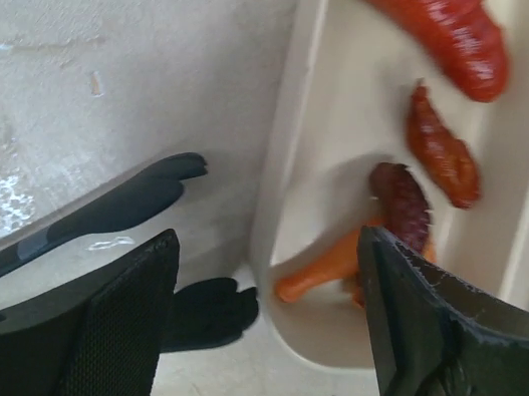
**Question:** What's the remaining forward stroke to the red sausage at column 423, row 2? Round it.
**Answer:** 0.07m

